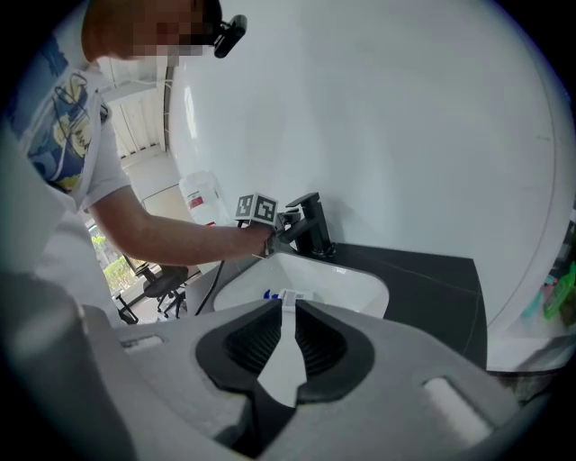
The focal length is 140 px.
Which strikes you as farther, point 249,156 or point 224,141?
point 224,141

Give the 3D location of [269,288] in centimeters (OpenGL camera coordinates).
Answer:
(-7.3, -21.3, -47.5)

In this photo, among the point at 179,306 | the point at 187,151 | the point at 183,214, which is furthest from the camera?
the point at 183,214

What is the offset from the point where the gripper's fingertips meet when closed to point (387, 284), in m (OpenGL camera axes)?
(0.208, -0.058, -0.126)

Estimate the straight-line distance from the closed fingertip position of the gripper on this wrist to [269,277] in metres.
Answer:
0.415

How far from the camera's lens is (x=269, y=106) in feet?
1.165

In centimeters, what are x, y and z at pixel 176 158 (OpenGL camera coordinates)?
(-192.1, 124.1, -177.1)

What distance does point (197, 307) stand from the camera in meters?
0.353

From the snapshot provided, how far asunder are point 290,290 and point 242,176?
57.1 cm

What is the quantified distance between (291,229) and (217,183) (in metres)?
0.848

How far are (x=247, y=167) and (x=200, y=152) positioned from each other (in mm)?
725

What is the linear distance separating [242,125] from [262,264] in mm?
580

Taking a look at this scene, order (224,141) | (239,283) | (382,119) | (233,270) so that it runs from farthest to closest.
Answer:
(224,141) → (233,270) → (239,283) → (382,119)

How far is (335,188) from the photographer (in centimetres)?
36.0

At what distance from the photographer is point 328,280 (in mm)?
366

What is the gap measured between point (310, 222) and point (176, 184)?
124.94 inches

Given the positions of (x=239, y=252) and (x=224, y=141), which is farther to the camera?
(x=224, y=141)

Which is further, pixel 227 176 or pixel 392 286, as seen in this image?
pixel 227 176

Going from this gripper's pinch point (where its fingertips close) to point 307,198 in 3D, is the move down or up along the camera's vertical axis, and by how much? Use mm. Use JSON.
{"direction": "up", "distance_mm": 133}

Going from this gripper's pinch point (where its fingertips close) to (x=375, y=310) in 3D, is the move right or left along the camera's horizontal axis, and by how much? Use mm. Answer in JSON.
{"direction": "right", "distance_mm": 185}

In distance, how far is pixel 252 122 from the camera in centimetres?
43.2

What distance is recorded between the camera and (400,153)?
0.213 m

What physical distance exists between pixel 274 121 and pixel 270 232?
1.201ft

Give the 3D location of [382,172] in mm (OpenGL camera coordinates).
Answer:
(209, 131, -259)

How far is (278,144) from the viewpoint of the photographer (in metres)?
0.413

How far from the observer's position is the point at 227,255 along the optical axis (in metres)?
0.280

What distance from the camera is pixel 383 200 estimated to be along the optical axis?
0.932 feet
